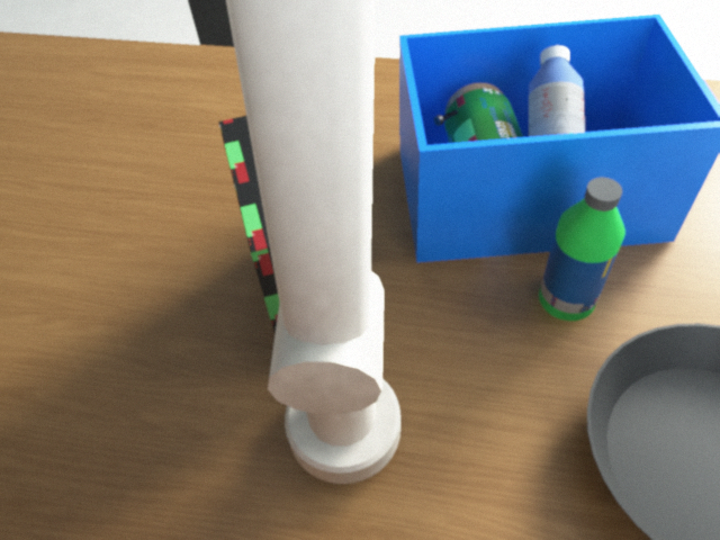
What's the spatial distance between the spot at pixel (456,509) and the bottle located at (583,252)? [m] Tell me briefly.
=> roughly 0.262 meters
does the bottle located at (583,252) sit closer to the lens than the spot at pixel (534,230) does
=> yes
Does the camera see the spot at pixel (666,298) from a shorter distance than the spot at pixel (622,493)?
=> no
Work out how far the spot at pixel (371,439) is from the camera's viewpoint. [m] Tell me briefly.
=> Estimated at 0.576 meters.
So is the spot at pixel (700,404) further from the camera than 0.3 meters, would you say?
=> yes
Along the viewing direction, how far away is the spot at pixel (456,509)? [m] Tell me briefly.
=> The depth is 0.568 meters.
From this vantage point, how far off is the spot at pixel (591,281)? [m] Tell me briefly.
=> Depth: 0.627 meters.
